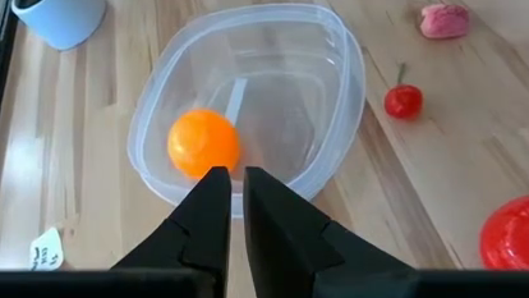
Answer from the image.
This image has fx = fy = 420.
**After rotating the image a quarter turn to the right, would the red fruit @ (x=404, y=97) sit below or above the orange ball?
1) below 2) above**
1) below

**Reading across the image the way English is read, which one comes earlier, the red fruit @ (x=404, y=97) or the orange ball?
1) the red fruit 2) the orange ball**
2) the orange ball

